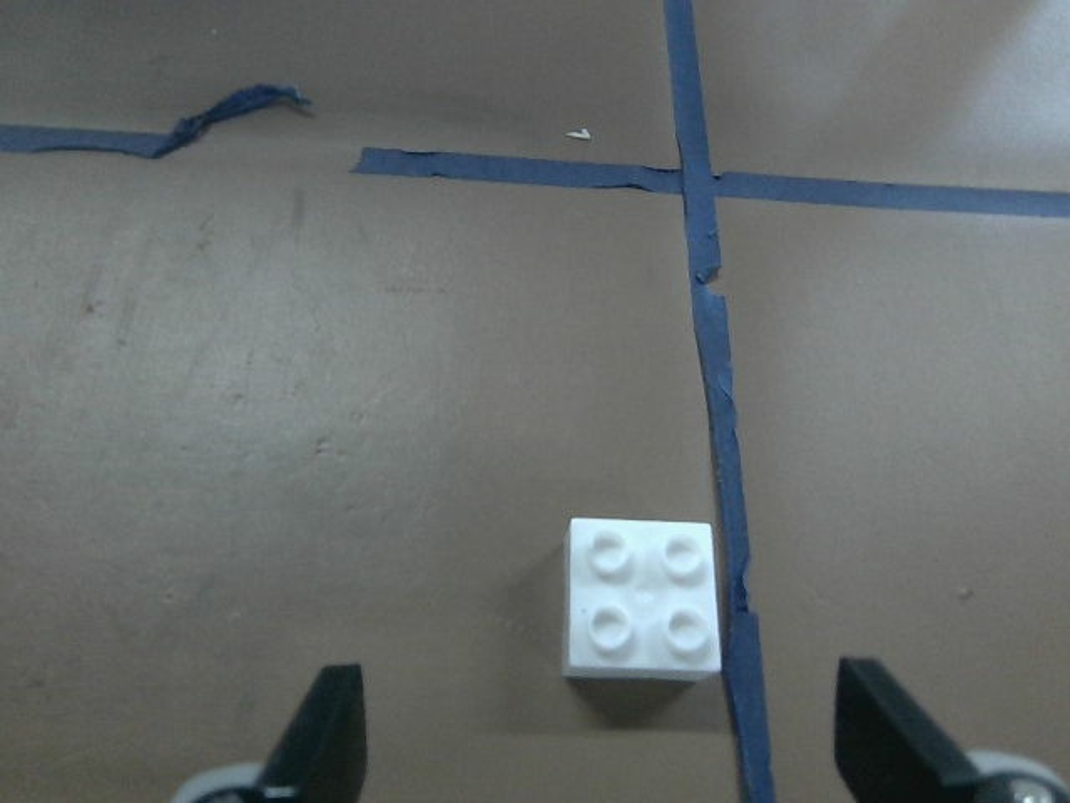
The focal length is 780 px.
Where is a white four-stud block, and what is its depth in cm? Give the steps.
Location: (641, 577)
Edge pixels: (641, 676), (644, 520)
Apparent size = √((644 - 641)² + (676 - 520)²) = 156 px
True size ≈ 3.3 cm
Depth = focal length · true size / apparent size = 780 · 3.3 / 156 = 16.5 cm
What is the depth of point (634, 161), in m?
0.243
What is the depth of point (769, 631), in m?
0.185
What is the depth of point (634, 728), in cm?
17.4
